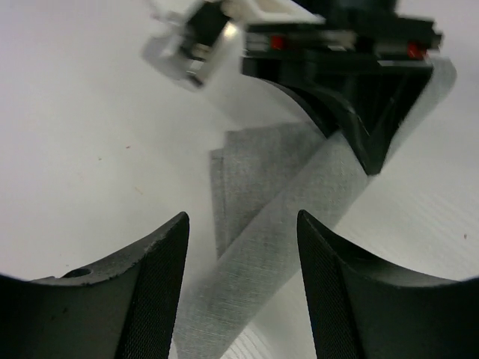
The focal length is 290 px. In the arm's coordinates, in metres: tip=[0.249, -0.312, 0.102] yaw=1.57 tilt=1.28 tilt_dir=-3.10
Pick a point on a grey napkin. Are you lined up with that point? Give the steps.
Grey napkin: at (260, 261)
Going straight down, the gripper lands at: (252, 239)
Gap right in the image ≈ 0.005 m
Gap up in the image ≈ -0.015 m
Image right, in the arm's axes = (cos(yaw), sin(yaw)) = (cos(1.57), sin(1.57)) = (0.001, 1.000)
Image up, in the arm's axes = (-sin(yaw), cos(yaw)) = (-1.000, 0.001)
Move = gap right * image right + gap up * image up = 0.005 * (0.001, 1.000) + (-0.015) * (-1.000, 0.001) = (0.015, 0.005) m
Goal = tip + move = (0.249, -0.312) + (0.015, 0.005) = (0.264, -0.307) m
Length of the move = sqrt(0.015^2 + 0.005^2) = 0.016 m
Lined up (within 0.02 m)? 0.016 < 0.02, so yes
